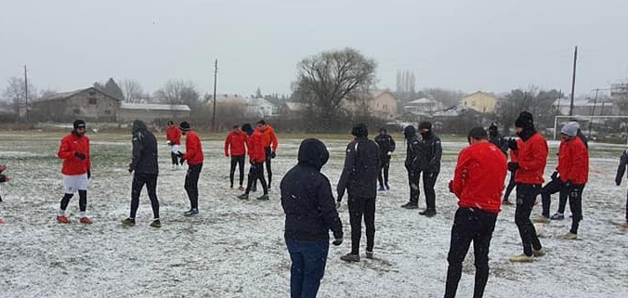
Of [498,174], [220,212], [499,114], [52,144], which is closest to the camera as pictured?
[498,174]

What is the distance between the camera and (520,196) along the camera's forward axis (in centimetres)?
782

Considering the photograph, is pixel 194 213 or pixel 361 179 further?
pixel 194 213

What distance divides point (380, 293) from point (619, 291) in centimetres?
300

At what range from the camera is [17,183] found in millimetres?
13617

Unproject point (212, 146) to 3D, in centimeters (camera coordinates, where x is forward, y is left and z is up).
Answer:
(3330, 703, 15)

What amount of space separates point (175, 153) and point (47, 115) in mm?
72004

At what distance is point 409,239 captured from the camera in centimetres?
901

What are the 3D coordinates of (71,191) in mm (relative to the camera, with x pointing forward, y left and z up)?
(9025, 4616, -818)

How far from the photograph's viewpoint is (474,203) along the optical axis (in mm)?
5508

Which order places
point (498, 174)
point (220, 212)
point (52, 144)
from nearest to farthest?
point (498, 174) < point (220, 212) < point (52, 144)

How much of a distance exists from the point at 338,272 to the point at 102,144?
29089 millimetres

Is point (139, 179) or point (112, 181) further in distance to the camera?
point (112, 181)

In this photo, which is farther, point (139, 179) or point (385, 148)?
point (385, 148)

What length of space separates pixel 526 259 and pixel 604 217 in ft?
15.6

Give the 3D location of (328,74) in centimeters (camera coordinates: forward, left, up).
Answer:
(7123, -160, 1035)

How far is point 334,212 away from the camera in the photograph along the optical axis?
4.84 metres

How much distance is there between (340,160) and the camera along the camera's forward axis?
85.3 ft

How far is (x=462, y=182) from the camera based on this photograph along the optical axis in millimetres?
5725

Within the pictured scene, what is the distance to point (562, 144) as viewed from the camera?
991cm

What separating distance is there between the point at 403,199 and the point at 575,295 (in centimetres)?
717

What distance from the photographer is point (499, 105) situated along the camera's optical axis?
8164 cm

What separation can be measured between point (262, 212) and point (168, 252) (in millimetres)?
3697
